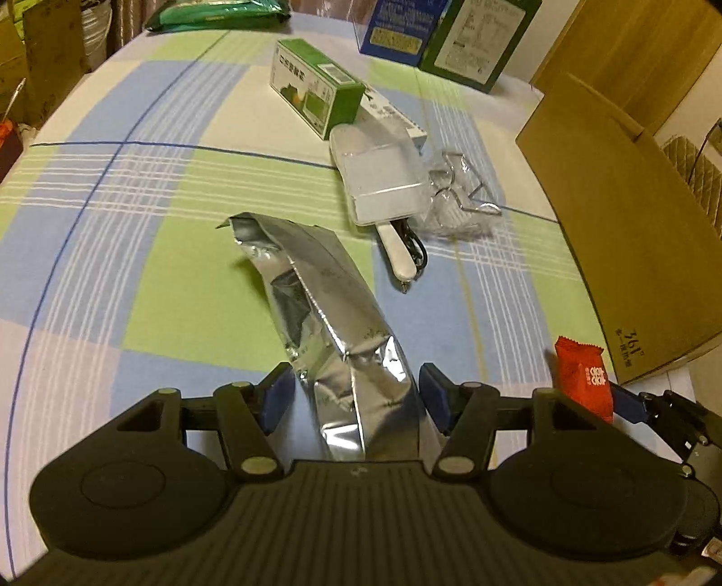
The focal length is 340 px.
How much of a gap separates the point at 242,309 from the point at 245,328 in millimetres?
12

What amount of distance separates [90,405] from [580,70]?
37.38 inches

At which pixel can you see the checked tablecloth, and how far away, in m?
(136, 189), 0.203 m

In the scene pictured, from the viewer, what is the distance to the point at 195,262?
0.190 m

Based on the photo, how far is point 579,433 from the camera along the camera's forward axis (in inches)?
2.43

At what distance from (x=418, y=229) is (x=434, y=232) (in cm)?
1.5

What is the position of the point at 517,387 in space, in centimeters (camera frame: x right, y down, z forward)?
(10.9, 6.9, 20.7)

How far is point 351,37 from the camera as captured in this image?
43.7cm

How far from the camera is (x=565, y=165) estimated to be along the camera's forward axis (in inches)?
12.11

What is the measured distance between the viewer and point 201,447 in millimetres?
138

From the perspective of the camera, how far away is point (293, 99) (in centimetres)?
28.6

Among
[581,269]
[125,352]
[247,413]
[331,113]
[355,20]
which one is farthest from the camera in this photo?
[355,20]

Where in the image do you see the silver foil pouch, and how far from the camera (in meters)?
[325,316], 0.139 meters

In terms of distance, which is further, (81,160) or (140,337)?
(81,160)

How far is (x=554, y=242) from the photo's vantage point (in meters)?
0.305

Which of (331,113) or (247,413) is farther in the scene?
(331,113)

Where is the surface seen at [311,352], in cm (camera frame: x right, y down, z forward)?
(-2.0, 2.7, 14.2)

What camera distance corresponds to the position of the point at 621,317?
0.783ft

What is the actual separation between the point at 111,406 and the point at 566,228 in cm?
41.8
